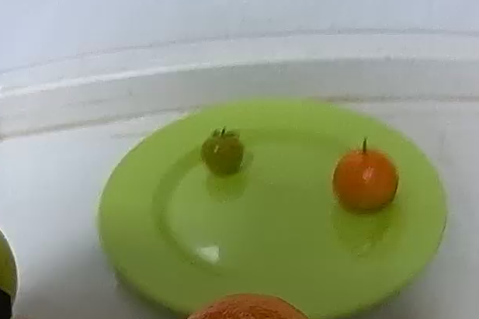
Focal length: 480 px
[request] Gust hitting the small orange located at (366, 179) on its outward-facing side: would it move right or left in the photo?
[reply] left
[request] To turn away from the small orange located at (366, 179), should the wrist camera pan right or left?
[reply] left
